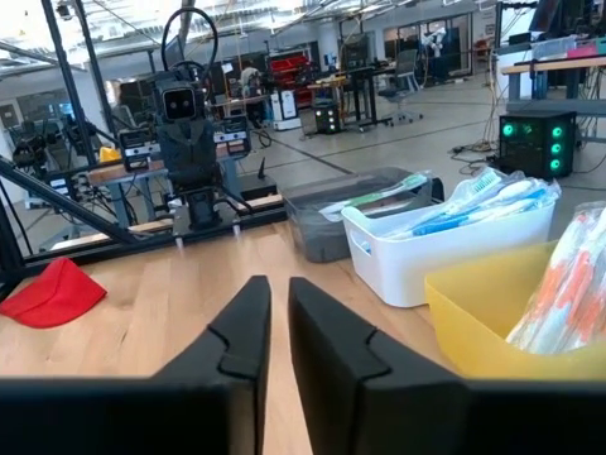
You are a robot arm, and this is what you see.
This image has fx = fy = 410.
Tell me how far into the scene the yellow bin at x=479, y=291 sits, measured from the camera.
14.4 inches

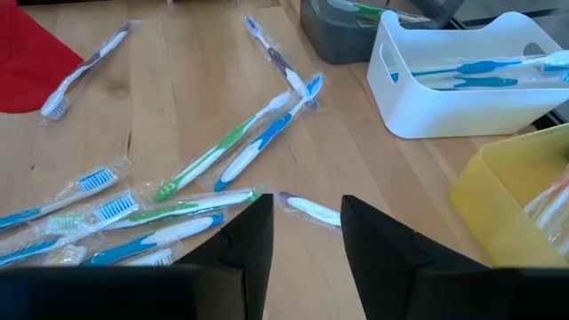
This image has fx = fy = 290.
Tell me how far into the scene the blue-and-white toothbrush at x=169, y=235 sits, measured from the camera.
9.7 inches

